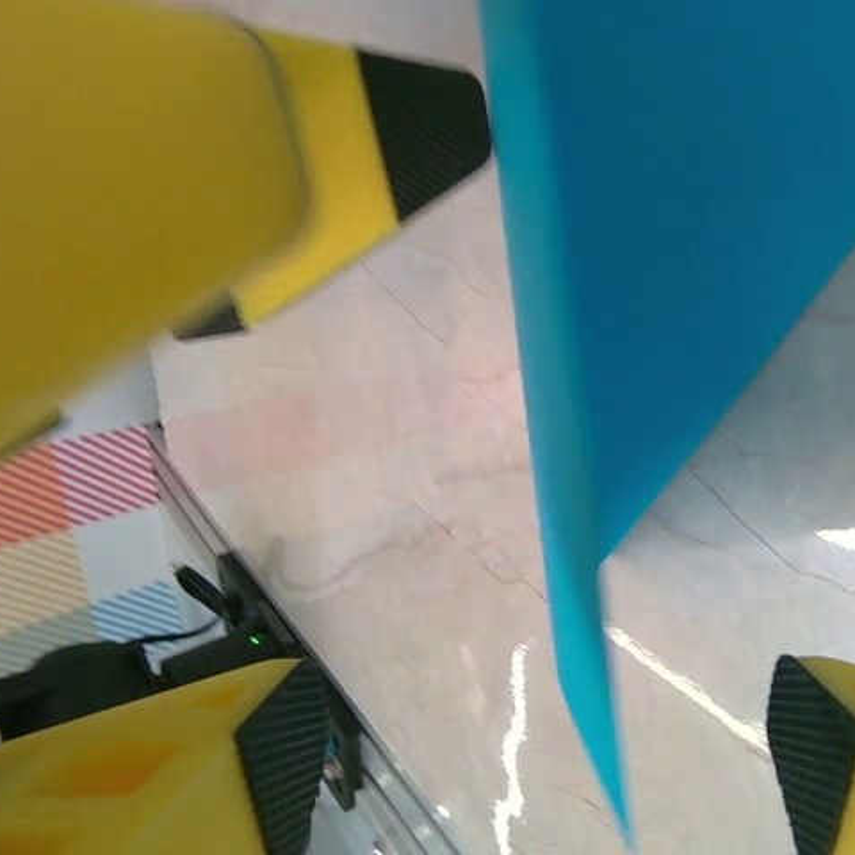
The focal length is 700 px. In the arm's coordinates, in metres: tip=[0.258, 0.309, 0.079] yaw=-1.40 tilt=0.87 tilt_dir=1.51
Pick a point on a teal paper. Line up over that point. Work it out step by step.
Teal paper: pixel (786, 152)
Going straight down, the gripper lands at: (812, 542)
Gap right in the picture ≈ -0.001 m
Gap up in the picture ≈ 0.070 m
Picture right, in the arm's axes = (cos(yaw), sin(yaw)) = (cos(-1.40), sin(-1.40)) = (0.170, -0.985)
Picture up, in the arm's axes = (-sin(yaw), cos(yaw)) = (0.985, 0.170)
Move = gap right × picture right + gap up × picture up = -0.001 × (0.170, -0.985) + 0.070 × (0.985, 0.170) = (0.069, 0.013) m
Goal = tip + move = (0.258, 0.309) + (0.069, 0.013) = (0.327, 0.322) m
Distance to move = √(0.069² + 0.013²) = 0.070 m
Lined up before the move (within 0.02 m)? 0.070 ≥ 0.02, so no
